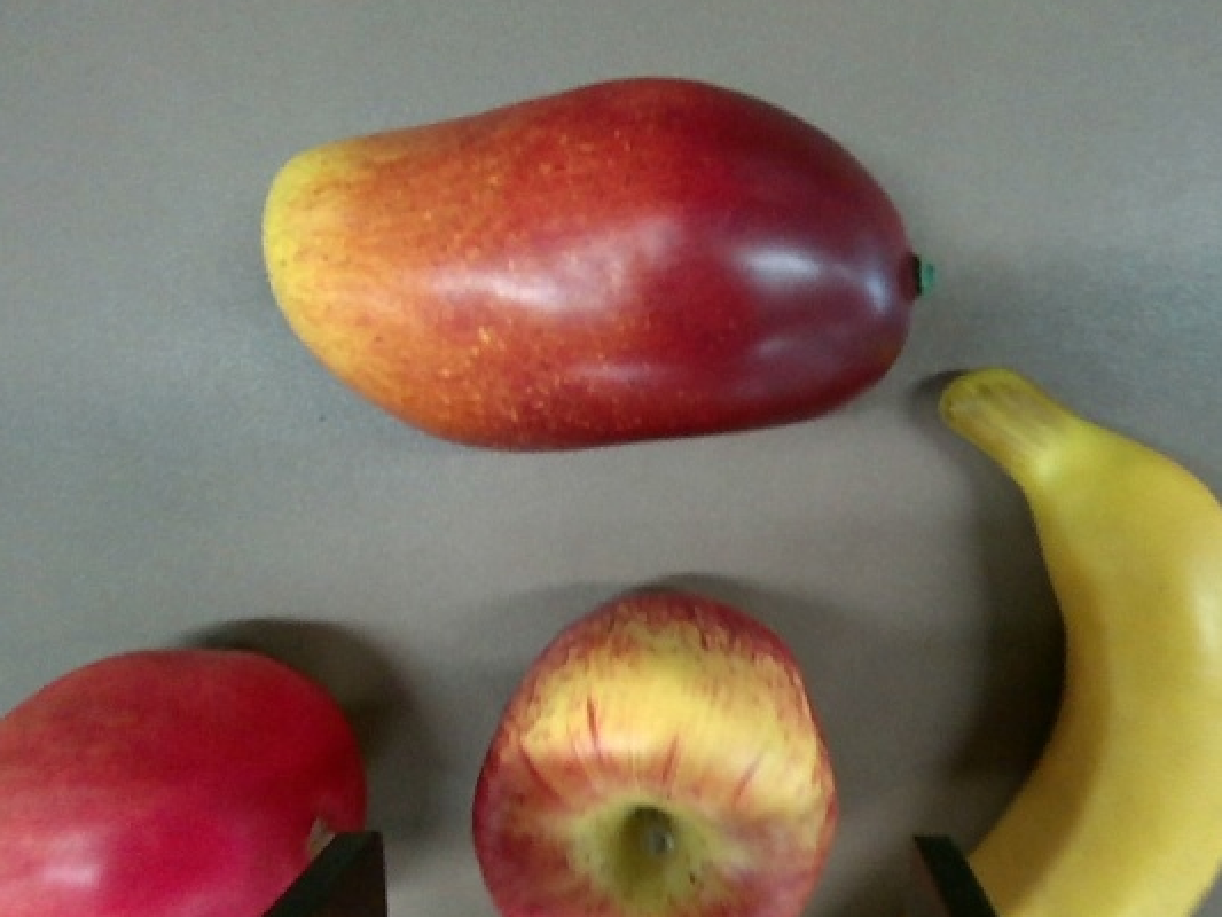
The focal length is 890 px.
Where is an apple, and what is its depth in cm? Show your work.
Position in the image: (656, 812)
Endpoints: (500, 727), (824, 862)
Apparent size = √((824 − 500)² + (862 − 727)²) = 351 px
Real size ≈ 6.5 cm
Depth = focal length × real size / apparent size = 890 × 6.5 / 351 = 16.5 cm
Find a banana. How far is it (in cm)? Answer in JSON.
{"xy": [1115, 837], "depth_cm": 18.5}
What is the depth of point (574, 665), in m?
0.165
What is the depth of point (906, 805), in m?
0.225
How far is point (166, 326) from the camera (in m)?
0.203
